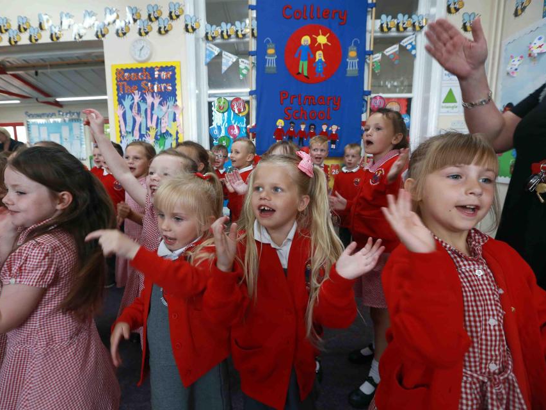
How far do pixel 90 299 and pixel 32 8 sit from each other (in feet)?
16.7

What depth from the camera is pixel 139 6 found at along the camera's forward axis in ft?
13.5

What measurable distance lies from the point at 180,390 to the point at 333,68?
4.10 m

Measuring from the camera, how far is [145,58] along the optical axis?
163 inches

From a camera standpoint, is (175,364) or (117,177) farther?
(117,177)

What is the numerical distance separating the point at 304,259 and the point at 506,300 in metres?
0.56

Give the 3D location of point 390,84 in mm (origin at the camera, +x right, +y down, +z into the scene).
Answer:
(1755, -1804, 4738)

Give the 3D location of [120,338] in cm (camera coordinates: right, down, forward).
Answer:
(-54, 47, 107)

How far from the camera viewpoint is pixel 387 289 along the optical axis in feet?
2.63

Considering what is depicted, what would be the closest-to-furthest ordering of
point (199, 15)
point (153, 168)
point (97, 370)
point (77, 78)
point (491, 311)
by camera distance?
1. point (491, 311)
2. point (97, 370)
3. point (153, 168)
4. point (199, 15)
5. point (77, 78)

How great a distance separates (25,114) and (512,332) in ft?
43.9

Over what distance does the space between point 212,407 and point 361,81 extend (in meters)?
4.13

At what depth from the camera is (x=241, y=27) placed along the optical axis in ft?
13.6

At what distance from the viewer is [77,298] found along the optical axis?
1022mm

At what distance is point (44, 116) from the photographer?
1007 cm

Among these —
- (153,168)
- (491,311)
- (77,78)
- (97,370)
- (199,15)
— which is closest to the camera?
(491,311)

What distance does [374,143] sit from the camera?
1908 millimetres

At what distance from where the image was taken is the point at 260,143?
4324 millimetres

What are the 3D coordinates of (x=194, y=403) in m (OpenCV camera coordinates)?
(-0.28, 0.72, 1.12)

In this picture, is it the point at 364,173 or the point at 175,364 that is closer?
the point at 175,364

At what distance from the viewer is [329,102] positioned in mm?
4225

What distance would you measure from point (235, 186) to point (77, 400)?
135 cm

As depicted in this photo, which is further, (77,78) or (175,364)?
(77,78)
